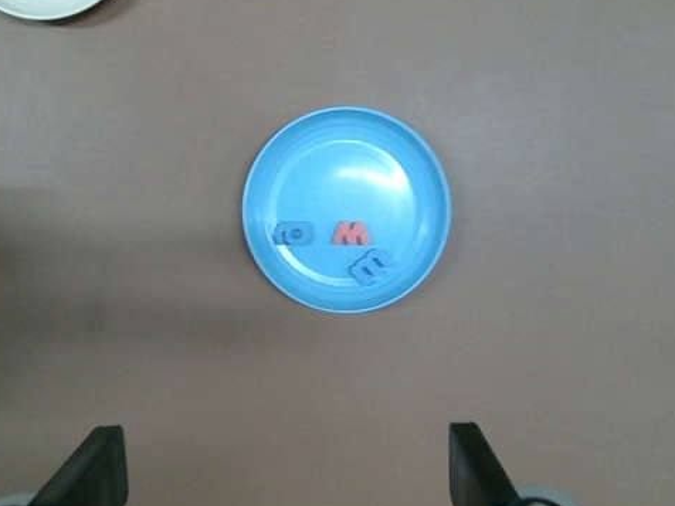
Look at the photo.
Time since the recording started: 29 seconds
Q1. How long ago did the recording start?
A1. 29 seconds

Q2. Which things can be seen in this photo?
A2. A blue plate holding a red letter and blue letter pieces, part of a white round object, and two dark gripper fingers over a brownish-grey surface.

Q3. Guess how far the blue plate near (336, 158) is from the lens. (Unit: centimeters) Number only.
A3. 53.8

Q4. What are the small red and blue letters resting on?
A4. Plate

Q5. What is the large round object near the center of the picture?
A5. A blue plate

